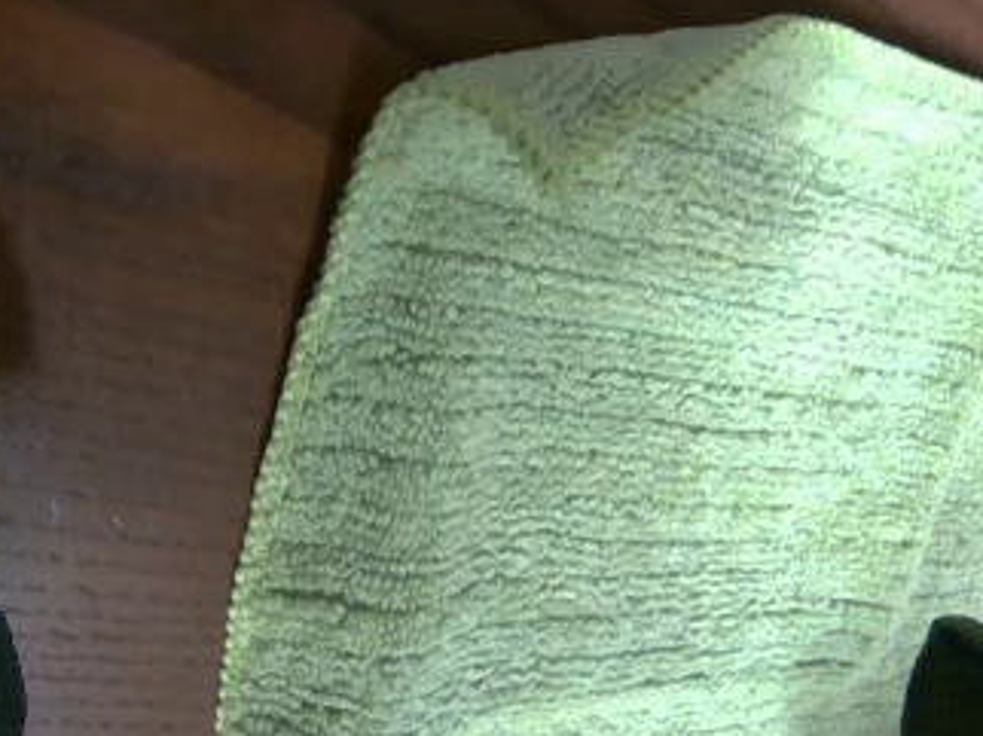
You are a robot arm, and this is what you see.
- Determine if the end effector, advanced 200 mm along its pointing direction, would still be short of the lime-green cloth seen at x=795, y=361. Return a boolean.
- False
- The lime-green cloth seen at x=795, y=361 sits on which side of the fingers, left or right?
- Hmm, right.
